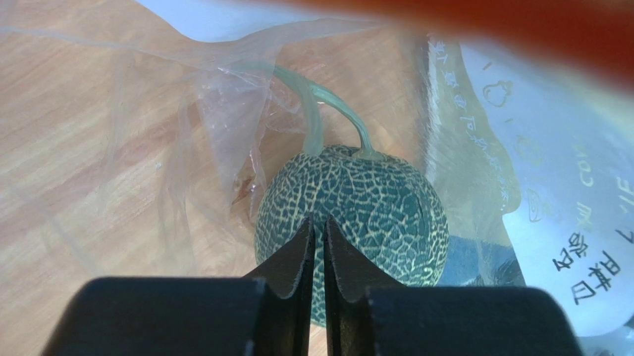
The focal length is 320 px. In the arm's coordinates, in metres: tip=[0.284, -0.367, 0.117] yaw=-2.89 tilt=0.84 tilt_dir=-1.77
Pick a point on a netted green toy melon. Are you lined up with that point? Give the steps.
Netted green toy melon: at (372, 200)
Where the gripper would land if lowered straight down: (259, 187)
Offset right in the picture ≈ 0.023 m
Offset up in the picture ≈ 0.010 m (as if seen from straight overhead; perspective puts the point's pixel below the landing spot)
Picture right, in the arm's axes = (cos(yaw), sin(yaw)) = (cos(-2.89), sin(-2.89)) = (-0.969, -0.249)
Picture up, in the arm's axes = (-sin(yaw), cos(yaw)) = (0.249, -0.969)
Move = offset right · picture right + offset up · picture up = 0.023 · (-0.969, -0.249) + 0.010 · (0.249, -0.969) = (-0.020, -0.015) m
Goal = tip + move = (0.284, -0.367) + (-0.020, -0.015) = (0.264, -0.382) m
Length of the move = √((-0.020)² + (-0.015)²) = 0.025 m
Lined up (within 0.02 m)? 0.025 ≥ 0.02, so no
